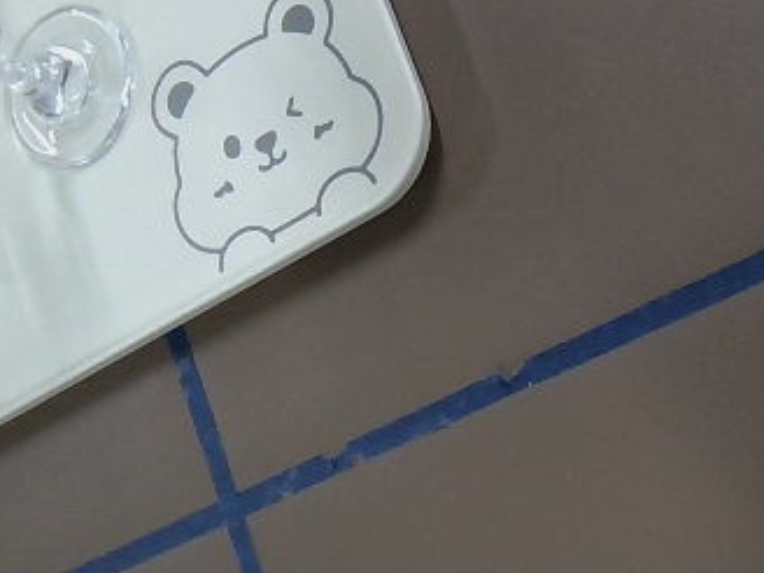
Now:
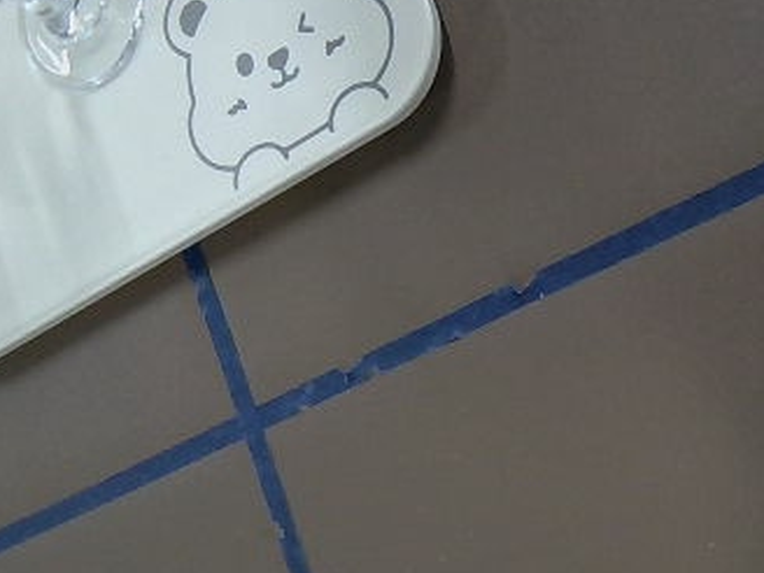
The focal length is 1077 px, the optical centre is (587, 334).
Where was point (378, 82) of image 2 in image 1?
[366, 168]
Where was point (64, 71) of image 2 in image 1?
[49, 150]
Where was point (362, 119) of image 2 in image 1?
[349, 205]
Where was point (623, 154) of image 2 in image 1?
[612, 244]
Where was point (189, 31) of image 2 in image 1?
[177, 113]
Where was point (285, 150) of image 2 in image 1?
[271, 233]
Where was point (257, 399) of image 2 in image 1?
[238, 485]
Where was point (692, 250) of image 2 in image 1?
[682, 341]
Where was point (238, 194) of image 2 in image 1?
[223, 277]
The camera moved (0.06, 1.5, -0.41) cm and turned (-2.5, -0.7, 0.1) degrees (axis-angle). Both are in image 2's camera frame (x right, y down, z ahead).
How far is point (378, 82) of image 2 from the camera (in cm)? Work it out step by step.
Same point in image 1: (366, 168)
Lens distortion: small
With the camera's turn undone = (366, 168) rotated by (2.5, 0.7, -0.1) degrees = (378, 120)
Shift in y = 120 - 82 = 38 px
Pixels from centre = 120 - 334 = -214 px
Depth = (focal length * move down - pixels from centre * move ahead) / shift = (1077 * 1.5 - (-214) * (-0.41)) / 38 = (1615.5 - 87.74) / 38 = 1527.76 / 38 = 40.2 cm
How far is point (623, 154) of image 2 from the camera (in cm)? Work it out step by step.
Same point in image 1: (612, 244)
Lens distortion: small
With the camera's turn undone = (612, 244) rotated by (2.5, 0.7, -0.1) degrees = (625, 196)
Shift in y = 196 - 154 = 42 px
Pixels from centre = 196 - 334 = -138 px
Depth = (focal length * move down - pixels from centre * move ahead) / shift = (1077 * 1.5 - (-138) * (-0.41)) / 42 = (1615.5 - 56.58) / 42 = 1558.92 / 42 = 37.1 cm
